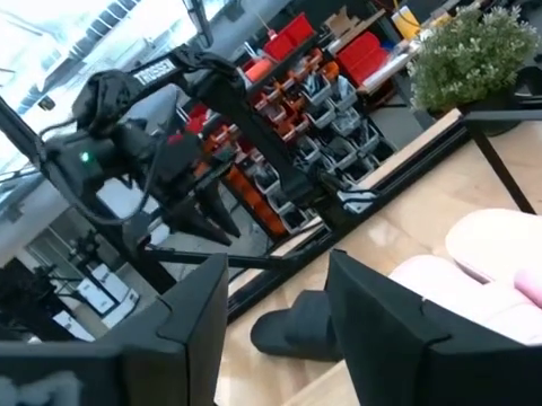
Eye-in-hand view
In 3D, how far are the fingertips from the pink slide at (x=531, y=252), in inches?
10.4 inches
